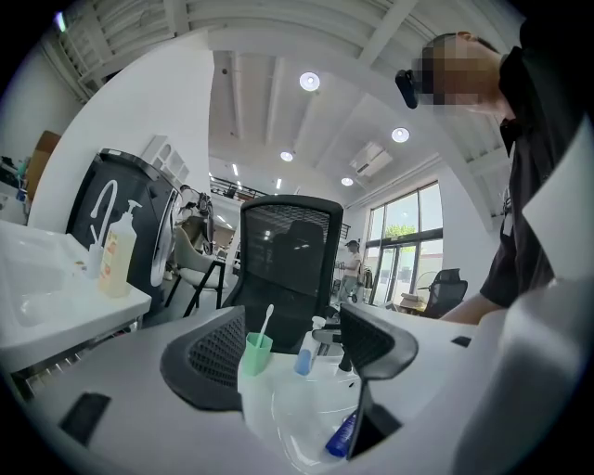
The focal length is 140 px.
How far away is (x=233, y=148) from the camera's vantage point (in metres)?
5.40

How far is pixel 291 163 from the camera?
237.44 inches

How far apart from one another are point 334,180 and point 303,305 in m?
6.87

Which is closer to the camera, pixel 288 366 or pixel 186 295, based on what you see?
pixel 288 366

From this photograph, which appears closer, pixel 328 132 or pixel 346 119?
pixel 346 119

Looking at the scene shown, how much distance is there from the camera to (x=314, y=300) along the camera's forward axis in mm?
468

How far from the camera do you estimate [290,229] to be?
0.48 metres

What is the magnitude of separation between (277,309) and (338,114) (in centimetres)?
547.4

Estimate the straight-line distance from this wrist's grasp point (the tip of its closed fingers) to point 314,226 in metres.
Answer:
0.35

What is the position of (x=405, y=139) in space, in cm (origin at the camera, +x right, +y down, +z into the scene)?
(312.8, -276.4, 280.6)

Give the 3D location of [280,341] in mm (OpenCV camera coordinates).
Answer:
(-42, 362, 423)

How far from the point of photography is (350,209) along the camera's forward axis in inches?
266.80

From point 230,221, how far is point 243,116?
4544 mm

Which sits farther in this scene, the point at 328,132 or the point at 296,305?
the point at 328,132

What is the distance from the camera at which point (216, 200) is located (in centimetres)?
547.2

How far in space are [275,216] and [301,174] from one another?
6422mm

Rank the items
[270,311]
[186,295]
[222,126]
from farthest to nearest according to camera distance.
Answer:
[222,126] > [186,295] > [270,311]

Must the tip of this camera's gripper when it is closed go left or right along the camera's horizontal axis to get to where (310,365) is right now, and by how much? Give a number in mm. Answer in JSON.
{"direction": "right", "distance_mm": 37}

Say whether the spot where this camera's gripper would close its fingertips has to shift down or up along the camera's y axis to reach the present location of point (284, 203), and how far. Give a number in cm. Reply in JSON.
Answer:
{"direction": "up", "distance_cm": 17.2}

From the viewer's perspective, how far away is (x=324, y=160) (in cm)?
543.5

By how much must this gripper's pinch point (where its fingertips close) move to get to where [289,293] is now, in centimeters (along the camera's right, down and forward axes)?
(-2.3, 15.8, 40.4)

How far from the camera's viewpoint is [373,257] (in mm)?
5112

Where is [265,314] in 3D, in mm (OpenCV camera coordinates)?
(-108, 308, 517)

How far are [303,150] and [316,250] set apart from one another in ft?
20.90

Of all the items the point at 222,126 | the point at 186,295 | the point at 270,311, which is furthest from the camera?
the point at 222,126

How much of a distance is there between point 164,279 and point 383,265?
5979mm

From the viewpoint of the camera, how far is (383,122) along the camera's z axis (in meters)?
3.05
